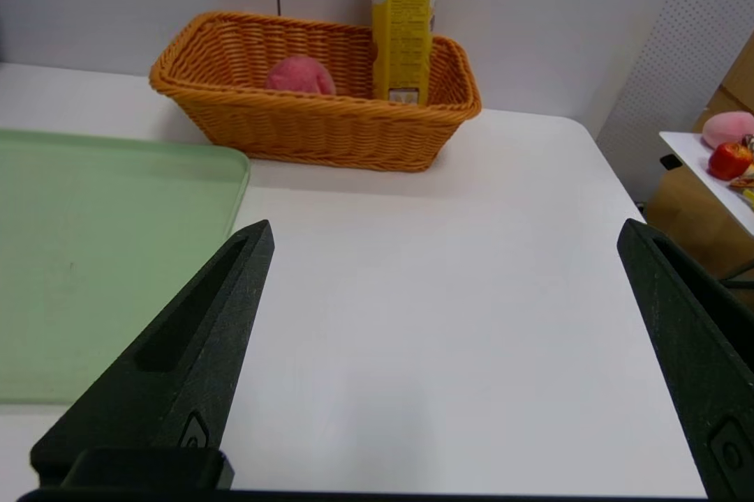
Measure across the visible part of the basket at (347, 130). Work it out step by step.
Actual size ≈ 28.5 cm
Edge pixels: (151, 73), (479, 111)
Size in pixels = √((479 - 151)² + (111 - 73)²) = 330 px
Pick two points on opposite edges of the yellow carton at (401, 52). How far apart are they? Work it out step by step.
Actual size ≈ 5.2 cm
Edge pixels: (376, 52), (429, 52)
Size in pixels = 429 - 376 = 53 px
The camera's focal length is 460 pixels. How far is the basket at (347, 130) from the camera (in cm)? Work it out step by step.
Depth = focal length · actual size / size in pixels = 460 · 28.5 / 330 = 39.7 cm
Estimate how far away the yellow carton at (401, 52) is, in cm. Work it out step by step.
Depth = focal length · actual size / size in pixels = 460 · 5.2 / 53 = 45.1 cm
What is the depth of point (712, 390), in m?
0.085
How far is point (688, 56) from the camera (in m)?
1.363
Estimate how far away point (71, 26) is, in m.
0.519
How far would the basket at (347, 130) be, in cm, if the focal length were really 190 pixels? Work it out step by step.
Depth = focal length · actual size / size in pixels = 190 · 28.5 / 330 = 16.4 cm
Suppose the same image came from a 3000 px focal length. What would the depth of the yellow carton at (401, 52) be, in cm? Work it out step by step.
Depth = focal length · actual size / size in pixels = 3000 · 5.2 / 53 = 294.3 cm
